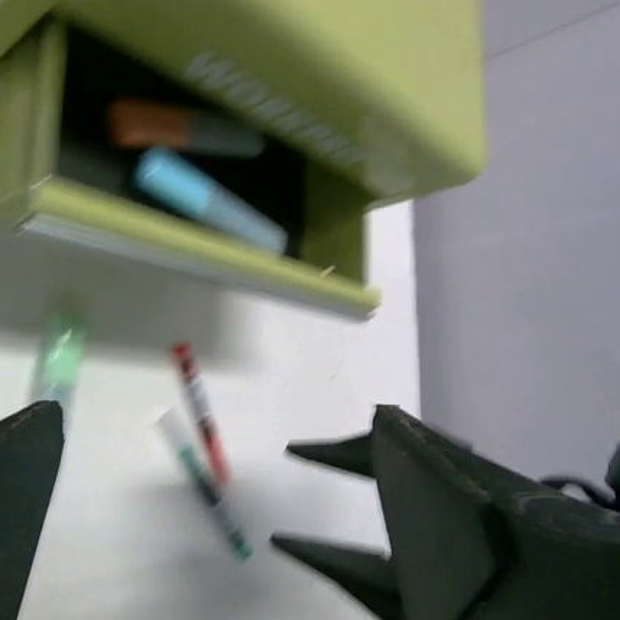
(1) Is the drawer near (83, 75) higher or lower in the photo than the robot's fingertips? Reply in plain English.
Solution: The drawer near (83, 75) is higher in the photo.
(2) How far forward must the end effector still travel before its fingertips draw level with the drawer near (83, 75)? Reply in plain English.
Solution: 208 millimeters forward.
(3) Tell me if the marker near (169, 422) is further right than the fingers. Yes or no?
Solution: No
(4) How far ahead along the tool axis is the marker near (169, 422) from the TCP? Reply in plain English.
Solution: 143 millimeters in the pointing direction.
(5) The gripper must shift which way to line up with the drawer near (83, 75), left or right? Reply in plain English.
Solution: For the drawer near (83, 75), it's left.
